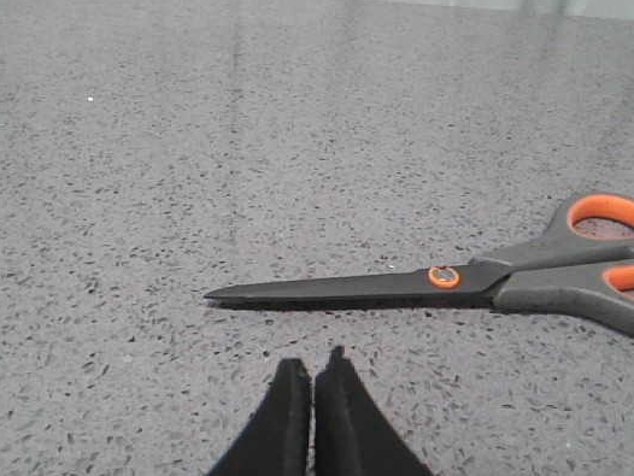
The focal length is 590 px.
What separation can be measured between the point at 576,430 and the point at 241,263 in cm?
12.2

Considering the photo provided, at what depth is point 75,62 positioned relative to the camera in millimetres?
380

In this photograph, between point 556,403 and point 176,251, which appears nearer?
point 556,403

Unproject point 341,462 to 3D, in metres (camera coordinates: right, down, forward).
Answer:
(0.003, 0.030, 0.080)

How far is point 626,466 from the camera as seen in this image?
0.160 metres

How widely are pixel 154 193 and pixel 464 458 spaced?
0.166 metres

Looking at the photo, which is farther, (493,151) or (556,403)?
(493,151)

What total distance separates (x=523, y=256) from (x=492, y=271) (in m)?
0.018

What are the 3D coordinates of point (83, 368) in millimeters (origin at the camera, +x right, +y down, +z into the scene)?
(-69, 38, 176)

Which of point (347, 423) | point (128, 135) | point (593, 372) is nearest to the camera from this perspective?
point (347, 423)

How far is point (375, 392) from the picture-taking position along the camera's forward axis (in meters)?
0.176

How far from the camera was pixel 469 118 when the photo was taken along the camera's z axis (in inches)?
13.58

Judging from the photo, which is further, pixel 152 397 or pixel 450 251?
pixel 450 251

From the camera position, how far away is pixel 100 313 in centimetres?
19.5

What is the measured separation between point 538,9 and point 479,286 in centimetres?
46.3

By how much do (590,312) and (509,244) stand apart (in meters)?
0.048

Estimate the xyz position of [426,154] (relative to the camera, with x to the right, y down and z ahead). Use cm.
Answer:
(5.6, -4.3, 30.4)

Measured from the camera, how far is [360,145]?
0.308 meters

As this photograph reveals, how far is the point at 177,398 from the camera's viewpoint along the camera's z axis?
0.169 metres

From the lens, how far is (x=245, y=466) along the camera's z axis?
0.250 ft

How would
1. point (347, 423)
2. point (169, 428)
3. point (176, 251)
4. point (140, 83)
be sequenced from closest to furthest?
point (347, 423) < point (169, 428) < point (176, 251) < point (140, 83)

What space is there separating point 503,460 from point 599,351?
6.1cm

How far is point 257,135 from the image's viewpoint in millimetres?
310
